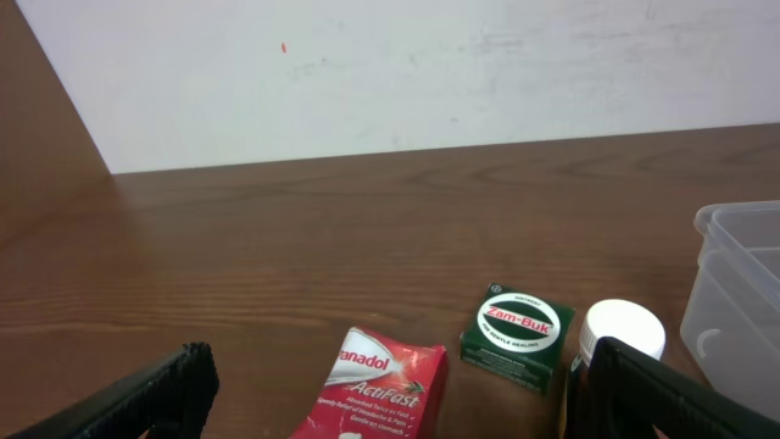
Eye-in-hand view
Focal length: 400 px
Input: To shift a zoomed-in viewing window from the white cap located at (618,318) over to the red Panadol packet located at (380,395), would the window move left or right?
Output: Left.
Input: Suppose a detector swapped the horizontal pixel positions of the white cap located at (618,318) and the red Panadol packet located at (380,395), with x growing rightward. Would the x-value it gives the white cap located at (618,318) be too small or too large?
Output: Too small.
Input: To centre the green Zam-Buk box located at (513,339), which direction would be productive to pan, left or right?
Output: Right.
